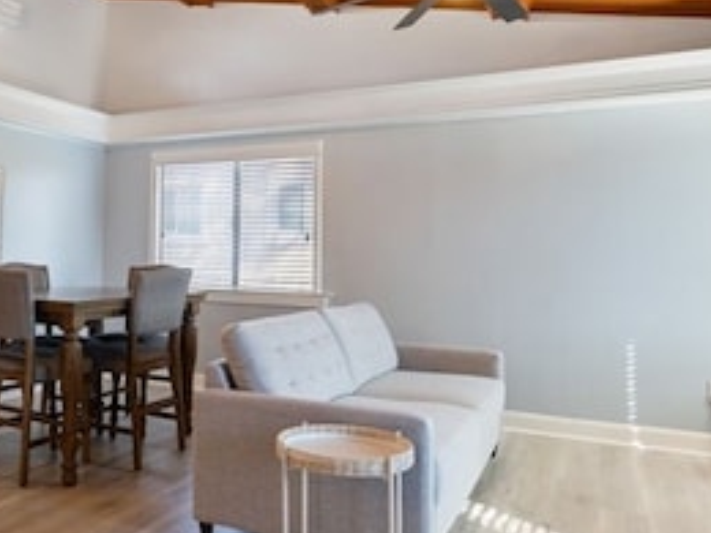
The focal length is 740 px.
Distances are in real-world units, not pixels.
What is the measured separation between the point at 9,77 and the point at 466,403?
13.5ft

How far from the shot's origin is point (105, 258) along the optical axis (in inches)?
259

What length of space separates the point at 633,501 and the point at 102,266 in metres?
4.52

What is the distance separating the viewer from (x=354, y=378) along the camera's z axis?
3972 mm

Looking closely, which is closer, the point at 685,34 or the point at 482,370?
the point at 482,370

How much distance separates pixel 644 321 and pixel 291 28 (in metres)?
3.33

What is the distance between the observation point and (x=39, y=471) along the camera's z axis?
12.5 feet

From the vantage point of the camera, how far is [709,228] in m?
5.32

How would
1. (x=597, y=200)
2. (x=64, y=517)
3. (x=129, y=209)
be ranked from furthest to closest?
(x=129, y=209) > (x=597, y=200) > (x=64, y=517)

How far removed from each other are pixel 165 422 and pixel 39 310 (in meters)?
1.79

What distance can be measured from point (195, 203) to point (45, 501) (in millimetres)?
3464

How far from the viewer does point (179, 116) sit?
6.15 meters

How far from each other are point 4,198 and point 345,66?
9.47 ft

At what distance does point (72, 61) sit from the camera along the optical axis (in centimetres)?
611

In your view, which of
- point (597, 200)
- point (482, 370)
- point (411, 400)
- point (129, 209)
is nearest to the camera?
point (411, 400)

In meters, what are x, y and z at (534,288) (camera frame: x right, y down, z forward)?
(1.12, 0.15, 5.58)

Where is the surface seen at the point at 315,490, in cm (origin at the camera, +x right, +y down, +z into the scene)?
(-18, 85, 286)

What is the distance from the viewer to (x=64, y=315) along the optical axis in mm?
3630

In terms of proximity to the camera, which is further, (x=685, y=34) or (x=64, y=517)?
(x=685, y=34)

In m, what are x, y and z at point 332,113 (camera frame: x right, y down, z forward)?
(-0.23, -1.17, 5.79)

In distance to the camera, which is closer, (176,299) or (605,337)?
(176,299)

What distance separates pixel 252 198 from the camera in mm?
6208

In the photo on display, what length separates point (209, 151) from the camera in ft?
20.5
